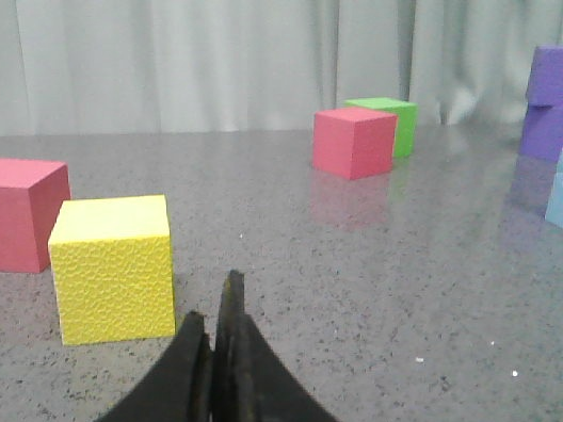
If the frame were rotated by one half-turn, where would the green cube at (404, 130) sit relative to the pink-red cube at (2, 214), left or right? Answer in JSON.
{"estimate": "left"}
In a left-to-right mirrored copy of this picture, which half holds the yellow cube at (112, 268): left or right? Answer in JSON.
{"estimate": "right"}
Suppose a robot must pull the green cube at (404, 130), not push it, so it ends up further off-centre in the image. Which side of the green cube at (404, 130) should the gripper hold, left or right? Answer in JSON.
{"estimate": "right"}
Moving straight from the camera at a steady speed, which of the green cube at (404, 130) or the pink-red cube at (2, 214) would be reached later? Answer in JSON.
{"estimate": "the green cube"}
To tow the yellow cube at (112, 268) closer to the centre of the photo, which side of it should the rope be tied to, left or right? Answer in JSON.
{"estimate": "right"}
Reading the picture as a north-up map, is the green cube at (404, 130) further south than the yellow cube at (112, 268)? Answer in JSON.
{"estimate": "no"}
